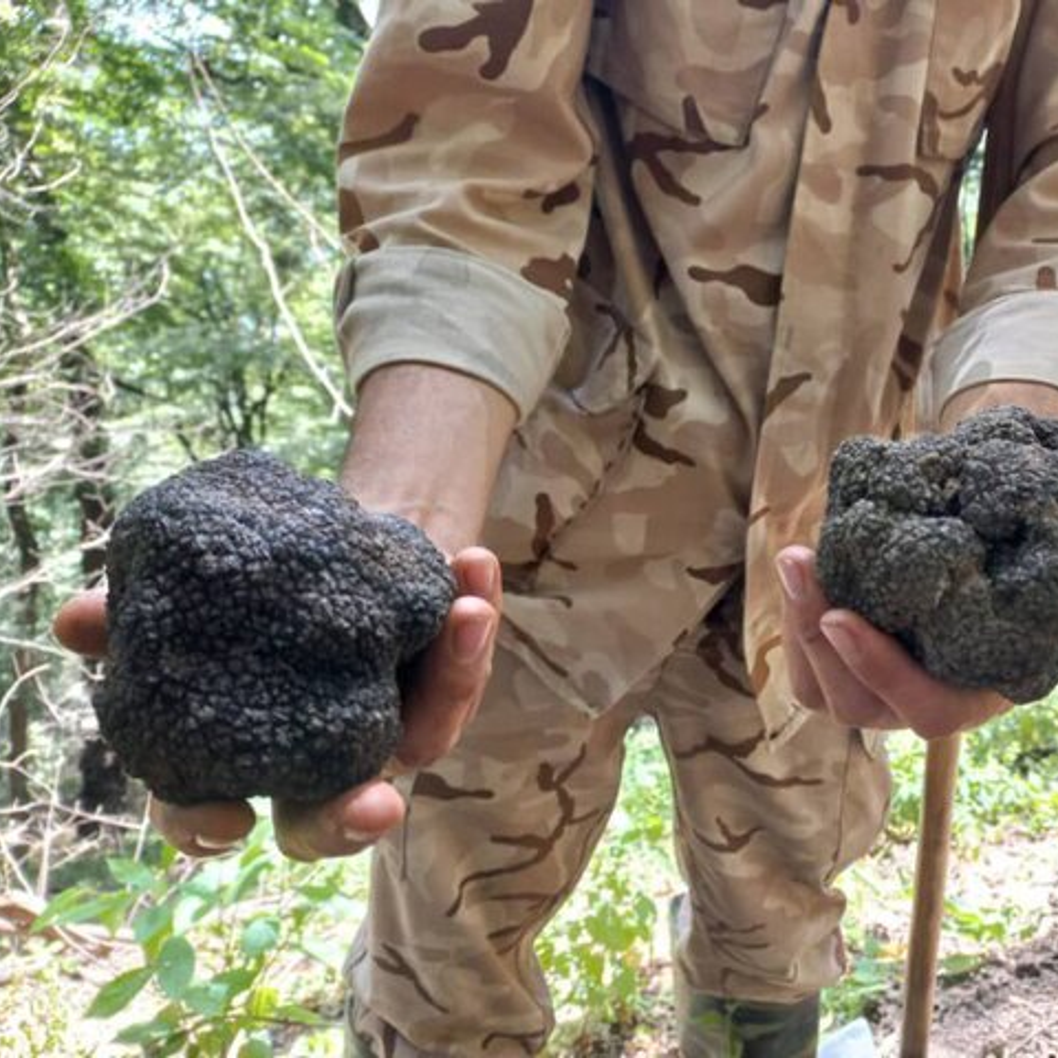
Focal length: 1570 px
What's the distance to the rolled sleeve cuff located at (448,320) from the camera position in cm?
75.6 centimetres
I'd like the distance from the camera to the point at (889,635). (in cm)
73.2 centimetres
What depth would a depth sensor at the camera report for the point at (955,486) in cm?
74.0 centimetres
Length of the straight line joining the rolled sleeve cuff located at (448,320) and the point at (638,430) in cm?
14.8 centimetres
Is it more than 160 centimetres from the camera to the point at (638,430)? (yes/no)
No
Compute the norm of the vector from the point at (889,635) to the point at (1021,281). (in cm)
22.2 centimetres
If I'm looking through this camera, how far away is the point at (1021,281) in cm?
82.8 centimetres
